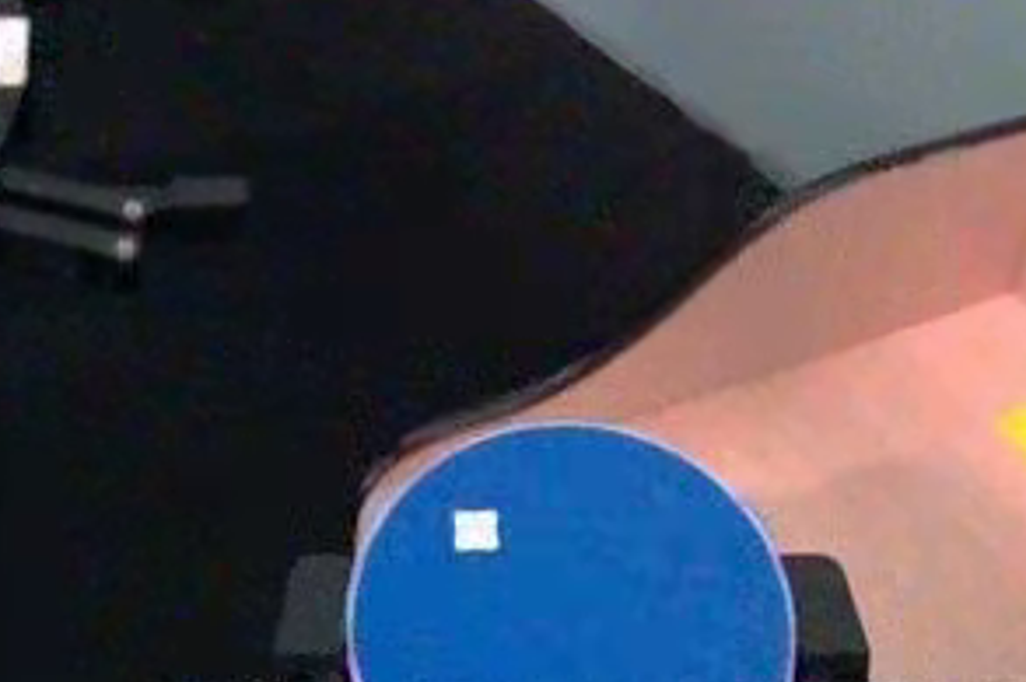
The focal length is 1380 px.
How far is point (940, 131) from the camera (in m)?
0.462
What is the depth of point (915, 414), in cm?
32.2
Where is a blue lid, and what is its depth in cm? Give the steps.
Location: (569, 606)
Opposite edges: (351, 634), (793, 634)
Size in the image = 793 - 351 = 442 px
Physical size ~ 4.5 cm
Distance from the camera = focal length * physical size / size in the image = 1380 * 4.5 / 442 = 14.0 cm
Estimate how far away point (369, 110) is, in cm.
56.4
